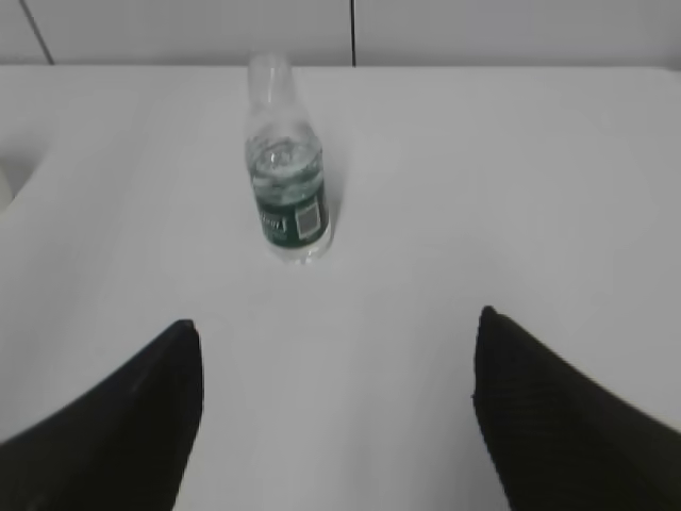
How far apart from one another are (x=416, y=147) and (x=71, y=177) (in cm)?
35.9

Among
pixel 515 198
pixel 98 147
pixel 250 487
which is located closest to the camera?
pixel 250 487

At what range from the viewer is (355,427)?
0.367 metres

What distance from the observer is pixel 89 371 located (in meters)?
0.405

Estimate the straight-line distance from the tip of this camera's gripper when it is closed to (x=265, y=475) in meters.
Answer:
0.270

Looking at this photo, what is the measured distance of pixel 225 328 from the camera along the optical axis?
422mm

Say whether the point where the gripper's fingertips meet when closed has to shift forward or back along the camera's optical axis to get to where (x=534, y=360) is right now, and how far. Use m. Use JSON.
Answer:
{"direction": "back", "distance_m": 0.026}

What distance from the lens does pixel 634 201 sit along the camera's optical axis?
1.583 ft

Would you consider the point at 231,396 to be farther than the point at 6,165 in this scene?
No

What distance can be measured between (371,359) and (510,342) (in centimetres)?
30.6

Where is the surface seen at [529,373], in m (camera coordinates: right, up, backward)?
(0.032, -0.024, -0.091)

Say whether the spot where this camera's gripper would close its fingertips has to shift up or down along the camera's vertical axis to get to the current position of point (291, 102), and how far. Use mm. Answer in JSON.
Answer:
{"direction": "up", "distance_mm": 119}

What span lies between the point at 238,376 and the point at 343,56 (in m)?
0.422

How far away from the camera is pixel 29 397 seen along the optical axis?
1.292ft

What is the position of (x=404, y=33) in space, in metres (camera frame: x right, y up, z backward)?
(0.073, 0.238, -0.617)

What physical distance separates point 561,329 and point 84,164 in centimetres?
48.9

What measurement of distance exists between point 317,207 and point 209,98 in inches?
11.08

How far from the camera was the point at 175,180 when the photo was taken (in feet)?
1.753

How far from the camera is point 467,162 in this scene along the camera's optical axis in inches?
20.79

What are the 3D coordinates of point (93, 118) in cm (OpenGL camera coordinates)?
(-28.7, 13.5, -60.4)

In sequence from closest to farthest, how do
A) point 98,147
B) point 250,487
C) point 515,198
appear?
point 250,487 < point 515,198 < point 98,147

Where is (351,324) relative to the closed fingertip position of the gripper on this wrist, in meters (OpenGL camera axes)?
(0.008, -0.045, -0.298)

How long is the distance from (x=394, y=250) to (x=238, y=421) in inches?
7.50

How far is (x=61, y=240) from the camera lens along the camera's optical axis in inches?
19.34

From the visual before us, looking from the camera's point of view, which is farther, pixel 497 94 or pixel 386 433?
pixel 497 94

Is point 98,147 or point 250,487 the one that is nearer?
point 250,487

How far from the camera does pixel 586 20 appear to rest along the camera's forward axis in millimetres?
584
